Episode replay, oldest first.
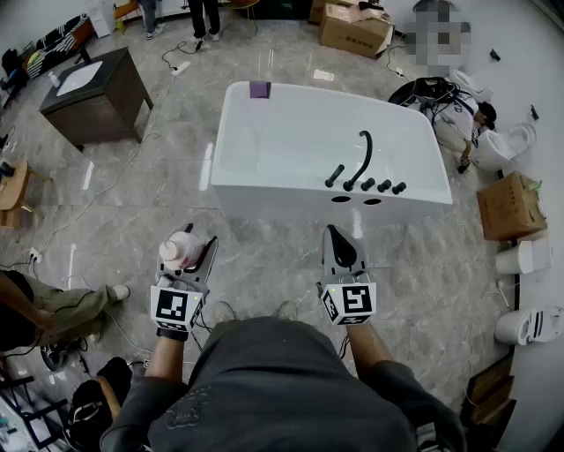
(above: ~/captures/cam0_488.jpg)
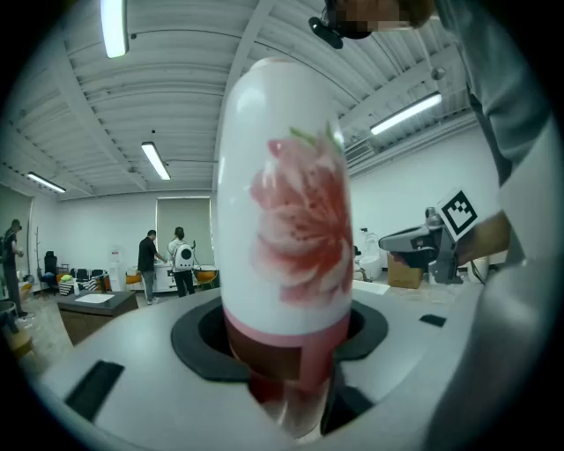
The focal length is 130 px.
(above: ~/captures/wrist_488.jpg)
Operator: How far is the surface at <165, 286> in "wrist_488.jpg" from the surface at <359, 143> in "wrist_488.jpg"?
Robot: ~5.15 m
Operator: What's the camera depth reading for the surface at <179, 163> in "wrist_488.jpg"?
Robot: 2.19 m from the camera.
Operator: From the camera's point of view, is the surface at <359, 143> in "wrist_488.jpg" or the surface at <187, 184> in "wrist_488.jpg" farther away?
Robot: My answer is the surface at <187, 184> in "wrist_488.jpg".
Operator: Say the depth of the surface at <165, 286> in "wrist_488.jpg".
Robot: 2.21 m.
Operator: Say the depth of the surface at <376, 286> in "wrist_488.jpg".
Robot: About 1.08 m from the camera.
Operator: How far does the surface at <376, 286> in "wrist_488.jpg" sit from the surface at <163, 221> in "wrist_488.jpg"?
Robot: My estimate is 4.46 m.
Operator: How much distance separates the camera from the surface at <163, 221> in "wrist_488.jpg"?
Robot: I'd say 2.82 m.
